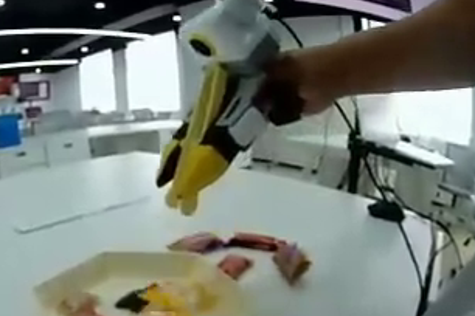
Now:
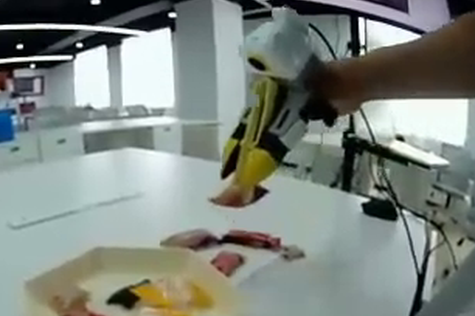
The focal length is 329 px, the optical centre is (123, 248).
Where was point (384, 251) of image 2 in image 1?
[389, 253]
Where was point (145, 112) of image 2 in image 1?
[151, 115]
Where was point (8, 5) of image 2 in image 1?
[13, 10]
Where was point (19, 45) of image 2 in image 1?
[24, 50]
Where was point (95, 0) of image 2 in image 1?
[99, 4]
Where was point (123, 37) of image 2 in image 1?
[128, 41]
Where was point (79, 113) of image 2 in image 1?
[86, 118]
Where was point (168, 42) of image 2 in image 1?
[173, 45]
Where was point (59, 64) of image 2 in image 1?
[65, 68]
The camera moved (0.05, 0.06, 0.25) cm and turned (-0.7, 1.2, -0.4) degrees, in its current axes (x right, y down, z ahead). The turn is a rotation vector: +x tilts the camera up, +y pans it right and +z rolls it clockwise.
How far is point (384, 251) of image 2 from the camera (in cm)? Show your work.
Match in image 1: (389, 253)
Lens distortion: too large to triangulate
Depth by eye: about 42.0 cm
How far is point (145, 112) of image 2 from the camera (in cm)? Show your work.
Match in image 1: (151, 115)
Lens distortion: too large to triangulate
Depth by eye: about 476.9 cm
